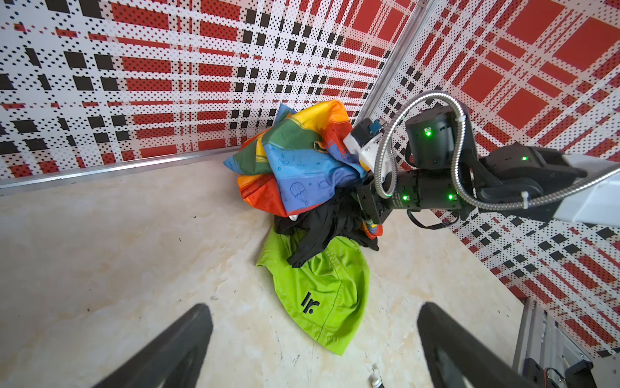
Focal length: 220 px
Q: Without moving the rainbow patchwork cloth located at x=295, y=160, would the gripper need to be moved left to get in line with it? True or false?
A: True.
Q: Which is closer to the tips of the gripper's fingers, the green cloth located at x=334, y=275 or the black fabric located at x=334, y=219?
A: The black fabric.
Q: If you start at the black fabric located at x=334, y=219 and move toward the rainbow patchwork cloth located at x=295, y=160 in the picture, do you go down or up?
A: Up.
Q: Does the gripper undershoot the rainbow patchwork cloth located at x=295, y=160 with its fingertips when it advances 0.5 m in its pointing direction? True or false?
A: False.
